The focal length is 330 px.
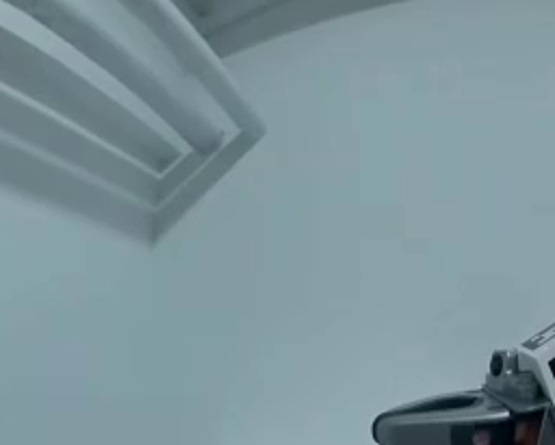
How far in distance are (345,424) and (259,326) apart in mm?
425

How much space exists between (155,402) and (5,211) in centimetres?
94.6

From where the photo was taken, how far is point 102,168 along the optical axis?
1220 mm

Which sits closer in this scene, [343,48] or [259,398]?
[259,398]

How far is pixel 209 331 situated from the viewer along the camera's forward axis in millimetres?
1197

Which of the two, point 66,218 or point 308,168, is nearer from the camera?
point 66,218

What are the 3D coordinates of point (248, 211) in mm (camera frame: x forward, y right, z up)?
(1337, -110, 43)

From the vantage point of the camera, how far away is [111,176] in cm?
126.1

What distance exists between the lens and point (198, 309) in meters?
1.244

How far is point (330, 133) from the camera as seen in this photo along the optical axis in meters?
1.347

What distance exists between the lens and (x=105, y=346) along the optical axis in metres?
1.074

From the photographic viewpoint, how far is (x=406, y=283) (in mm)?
1072

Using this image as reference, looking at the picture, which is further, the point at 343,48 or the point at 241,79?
the point at 241,79

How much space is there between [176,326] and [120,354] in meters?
0.266

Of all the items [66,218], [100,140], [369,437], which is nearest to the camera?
[369,437]

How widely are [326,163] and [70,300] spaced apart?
1.050 m

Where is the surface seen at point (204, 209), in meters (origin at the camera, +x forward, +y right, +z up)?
(1.411, -0.297, 0.060)

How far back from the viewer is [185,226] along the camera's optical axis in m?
1.410

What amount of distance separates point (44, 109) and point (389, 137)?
1.211m

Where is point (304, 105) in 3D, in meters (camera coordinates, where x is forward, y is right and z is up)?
(1.436, 0.125, 0.468)

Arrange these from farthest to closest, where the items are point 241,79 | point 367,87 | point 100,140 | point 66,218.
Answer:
1. point 241,79
2. point 367,87
3. point 100,140
4. point 66,218

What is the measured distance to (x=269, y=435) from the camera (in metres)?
0.986

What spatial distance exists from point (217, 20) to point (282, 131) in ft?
3.152
